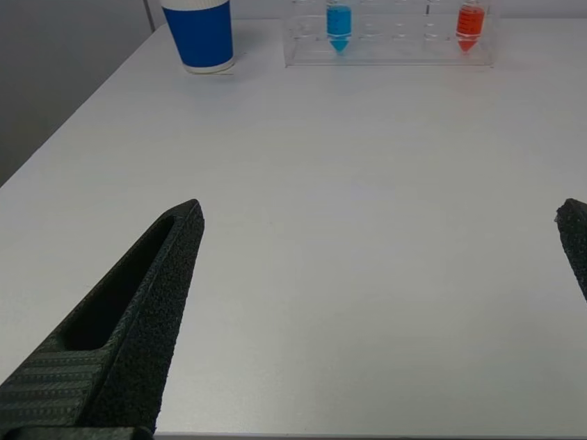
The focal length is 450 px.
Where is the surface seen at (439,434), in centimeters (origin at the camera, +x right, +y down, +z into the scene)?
(6.8, 9.9, 19.9)

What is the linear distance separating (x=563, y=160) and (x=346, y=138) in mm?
183

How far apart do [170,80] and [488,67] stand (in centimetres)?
36.2

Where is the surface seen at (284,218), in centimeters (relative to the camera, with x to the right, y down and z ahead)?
(-0.5, -0.1, 32.3)

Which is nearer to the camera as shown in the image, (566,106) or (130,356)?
(130,356)

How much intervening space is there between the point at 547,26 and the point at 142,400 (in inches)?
27.17

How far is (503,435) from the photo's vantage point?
0.637ft

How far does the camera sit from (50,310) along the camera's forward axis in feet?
0.928

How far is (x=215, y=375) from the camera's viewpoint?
23.7cm

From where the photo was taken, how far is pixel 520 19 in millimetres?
604

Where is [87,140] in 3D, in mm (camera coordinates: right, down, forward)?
(-185, -72, 433)

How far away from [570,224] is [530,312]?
0.523 ft

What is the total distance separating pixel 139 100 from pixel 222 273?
281mm

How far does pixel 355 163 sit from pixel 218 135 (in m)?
0.133

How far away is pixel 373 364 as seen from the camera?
230 millimetres

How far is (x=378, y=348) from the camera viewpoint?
0.236 metres

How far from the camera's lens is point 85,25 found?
748 millimetres

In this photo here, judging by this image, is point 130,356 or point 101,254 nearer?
point 130,356

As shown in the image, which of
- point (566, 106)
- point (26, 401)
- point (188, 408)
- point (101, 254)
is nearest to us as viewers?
point (26, 401)

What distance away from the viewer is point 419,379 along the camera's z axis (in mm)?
220

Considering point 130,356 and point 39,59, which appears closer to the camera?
point 130,356

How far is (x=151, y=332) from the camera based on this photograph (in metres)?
0.090

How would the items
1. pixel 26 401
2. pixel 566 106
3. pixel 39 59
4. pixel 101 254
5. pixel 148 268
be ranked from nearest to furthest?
pixel 26 401, pixel 148 268, pixel 101 254, pixel 566 106, pixel 39 59
